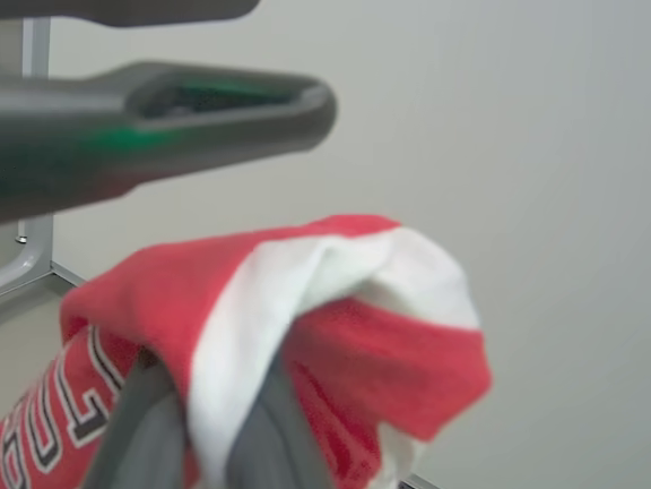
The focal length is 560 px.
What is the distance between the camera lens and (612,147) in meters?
0.513

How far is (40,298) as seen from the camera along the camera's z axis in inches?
34.50

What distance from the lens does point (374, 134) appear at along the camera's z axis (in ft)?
1.916

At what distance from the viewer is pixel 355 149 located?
0.597 meters

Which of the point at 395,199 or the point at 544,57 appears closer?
the point at 544,57

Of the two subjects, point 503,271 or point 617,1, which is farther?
point 503,271

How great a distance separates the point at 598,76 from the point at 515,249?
163 millimetres

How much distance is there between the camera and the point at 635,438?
0.582 meters

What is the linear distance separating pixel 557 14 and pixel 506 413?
0.389 metres

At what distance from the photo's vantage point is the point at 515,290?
58.1 cm

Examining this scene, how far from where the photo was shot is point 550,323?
1.895 feet

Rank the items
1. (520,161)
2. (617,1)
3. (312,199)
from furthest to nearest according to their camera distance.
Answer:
(312,199)
(520,161)
(617,1)

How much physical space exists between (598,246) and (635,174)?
6.8cm

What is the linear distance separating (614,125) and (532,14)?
0.114 metres

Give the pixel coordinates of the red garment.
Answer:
(352, 350)

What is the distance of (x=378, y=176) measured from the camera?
59.7cm

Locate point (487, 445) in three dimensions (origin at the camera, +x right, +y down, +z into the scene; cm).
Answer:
(17.4, 22.1, 64.6)

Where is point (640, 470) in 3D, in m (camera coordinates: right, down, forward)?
(0.302, 0.220, 0.590)
